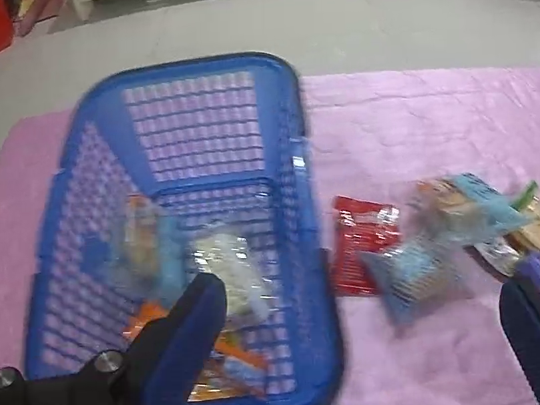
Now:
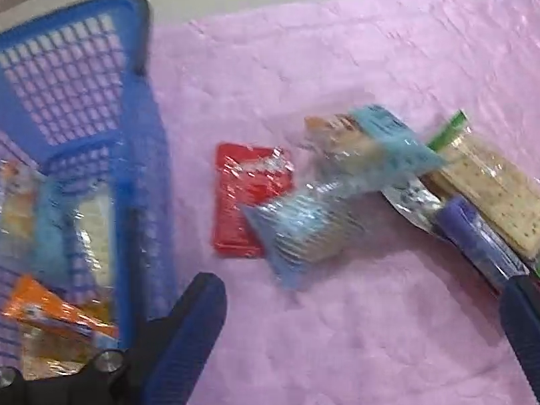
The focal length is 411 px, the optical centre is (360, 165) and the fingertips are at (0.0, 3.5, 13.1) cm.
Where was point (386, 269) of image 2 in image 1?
[477, 308]
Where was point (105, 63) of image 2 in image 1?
[236, 114]
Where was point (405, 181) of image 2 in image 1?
[492, 237]
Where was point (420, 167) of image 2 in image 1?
[509, 226]
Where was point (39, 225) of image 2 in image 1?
[160, 256]
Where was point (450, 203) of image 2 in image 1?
[528, 255]
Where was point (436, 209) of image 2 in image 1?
[517, 261]
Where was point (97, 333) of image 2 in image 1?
[228, 357]
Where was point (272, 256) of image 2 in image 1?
[386, 295]
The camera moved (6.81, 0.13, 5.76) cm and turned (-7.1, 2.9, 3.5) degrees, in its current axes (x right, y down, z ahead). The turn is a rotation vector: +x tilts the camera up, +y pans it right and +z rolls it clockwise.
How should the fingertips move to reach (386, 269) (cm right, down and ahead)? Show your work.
Same point in image 1: (477, 308)
Lens distortion: too large to triangulate
Depth ≈ 27.5 cm
Right of the camera ≈ 1.8 cm
Down from the camera ≈ 7.1 cm
Offset = (right, down, depth) − fingertips = (1.8, 7.1, 27.5) − (0.0, 3.5, 13.1) = (1.8, 3.6, 14.4) cm
Between the fingers? no
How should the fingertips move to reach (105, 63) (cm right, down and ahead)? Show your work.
Same point in image 1: (236, 114)
Lens distortion: too large to triangulate
Depth ≈ 26.1 cm
Right of the camera ≈ -19.4 cm
Down from the camera ≈ -7.8 cm
Offset = (right, down, depth) − fingertips = (-19.4, -7.8, 26.1) − (0.0, 3.5, 13.1) = (-19.4, -11.3, 13.0) cm
Between the fingers? no
